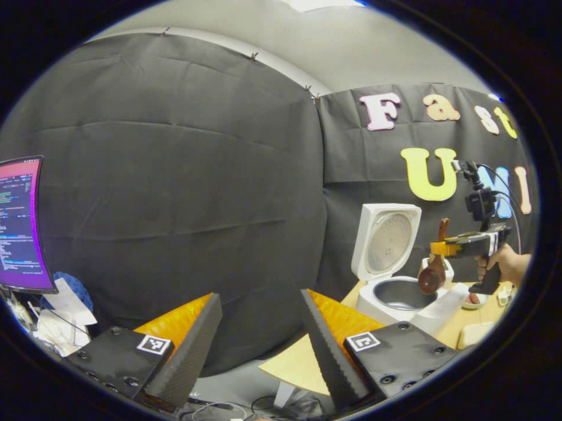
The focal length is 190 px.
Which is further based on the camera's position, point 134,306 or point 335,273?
point 335,273

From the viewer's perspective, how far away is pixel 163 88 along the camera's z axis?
0.42m

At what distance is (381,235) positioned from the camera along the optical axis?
497 mm

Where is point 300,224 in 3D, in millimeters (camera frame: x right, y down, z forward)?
(110, 89, 1065)

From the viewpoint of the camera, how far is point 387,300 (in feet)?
1.70

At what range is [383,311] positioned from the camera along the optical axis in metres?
0.36

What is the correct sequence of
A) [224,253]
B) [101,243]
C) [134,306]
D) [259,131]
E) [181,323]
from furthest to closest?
1. [259,131]
2. [224,253]
3. [134,306]
4. [101,243]
5. [181,323]

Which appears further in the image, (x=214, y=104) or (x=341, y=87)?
(x=341, y=87)

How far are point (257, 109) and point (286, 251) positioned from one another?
0.87m

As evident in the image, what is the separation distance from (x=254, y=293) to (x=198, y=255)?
1.307 ft

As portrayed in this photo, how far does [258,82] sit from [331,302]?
3.852 ft

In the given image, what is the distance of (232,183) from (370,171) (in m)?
0.84

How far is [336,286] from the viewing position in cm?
110.5

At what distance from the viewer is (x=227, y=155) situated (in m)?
0.68

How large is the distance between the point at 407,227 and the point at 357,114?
103.4 centimetres

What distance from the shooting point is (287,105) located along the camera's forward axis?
1.04 m

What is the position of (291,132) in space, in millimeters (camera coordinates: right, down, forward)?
(74, -533, 1040)

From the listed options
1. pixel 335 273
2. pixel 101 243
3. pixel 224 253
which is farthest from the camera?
pixel 335 273

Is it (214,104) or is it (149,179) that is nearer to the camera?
(149,179)

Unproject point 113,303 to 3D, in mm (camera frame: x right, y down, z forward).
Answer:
(-512, 338, 334)

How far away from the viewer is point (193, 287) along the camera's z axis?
22.26 inches

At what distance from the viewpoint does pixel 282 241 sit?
0.96 meters

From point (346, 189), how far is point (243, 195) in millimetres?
702
